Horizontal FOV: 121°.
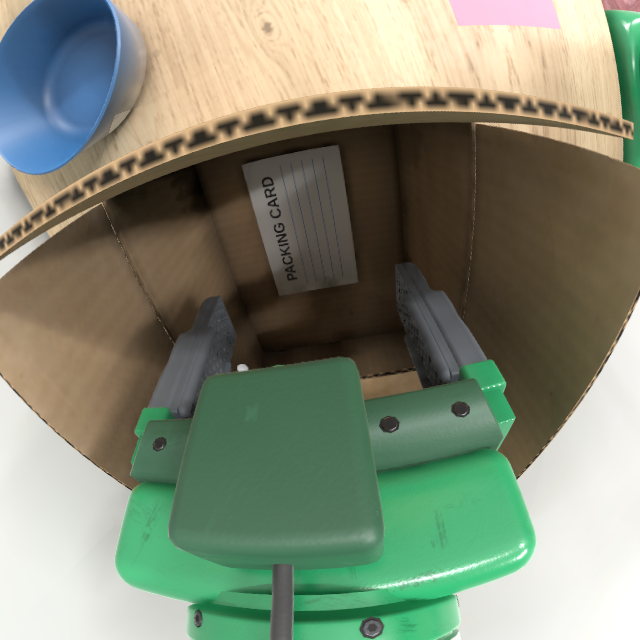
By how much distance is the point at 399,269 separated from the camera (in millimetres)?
141

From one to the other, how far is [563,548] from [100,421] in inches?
31.68

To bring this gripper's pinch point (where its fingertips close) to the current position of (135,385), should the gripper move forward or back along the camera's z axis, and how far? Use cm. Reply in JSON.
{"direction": "back", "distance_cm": 3.9}

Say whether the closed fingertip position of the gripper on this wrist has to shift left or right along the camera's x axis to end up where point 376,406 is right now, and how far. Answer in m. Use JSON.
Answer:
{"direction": "right", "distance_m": 0.019}

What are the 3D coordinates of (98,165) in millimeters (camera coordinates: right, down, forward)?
(-199, -139, 197)

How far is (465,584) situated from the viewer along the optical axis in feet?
0.117

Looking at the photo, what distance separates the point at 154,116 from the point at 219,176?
0.080 m

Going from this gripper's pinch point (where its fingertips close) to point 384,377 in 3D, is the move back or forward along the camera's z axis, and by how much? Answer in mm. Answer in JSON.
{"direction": "forward", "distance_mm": 27}

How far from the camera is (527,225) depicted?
0.278ft

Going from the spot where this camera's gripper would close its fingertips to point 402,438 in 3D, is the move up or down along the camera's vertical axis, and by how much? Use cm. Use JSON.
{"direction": "down", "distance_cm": 3.6}

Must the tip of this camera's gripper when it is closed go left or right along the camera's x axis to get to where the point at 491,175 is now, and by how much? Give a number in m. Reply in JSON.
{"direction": "right", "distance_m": 0.071}

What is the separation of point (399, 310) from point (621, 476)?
813 mm

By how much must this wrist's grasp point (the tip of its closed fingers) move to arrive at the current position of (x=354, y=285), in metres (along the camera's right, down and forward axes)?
(0.038, -0.023, 0.131)

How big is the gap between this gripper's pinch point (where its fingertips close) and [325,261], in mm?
118

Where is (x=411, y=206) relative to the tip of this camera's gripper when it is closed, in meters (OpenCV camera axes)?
(0.073, -0.075, 0.052)

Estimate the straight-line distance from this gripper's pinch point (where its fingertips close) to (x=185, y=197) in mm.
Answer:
124

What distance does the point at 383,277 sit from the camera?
11.19 inches

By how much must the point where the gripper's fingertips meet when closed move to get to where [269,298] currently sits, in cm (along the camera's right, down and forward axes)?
(-4.4, -1.1, 13.6)

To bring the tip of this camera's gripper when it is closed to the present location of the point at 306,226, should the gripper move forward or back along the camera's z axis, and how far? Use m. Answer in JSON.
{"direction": "forward", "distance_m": 0.088}

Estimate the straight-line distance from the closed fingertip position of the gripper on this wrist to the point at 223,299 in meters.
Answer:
0.115
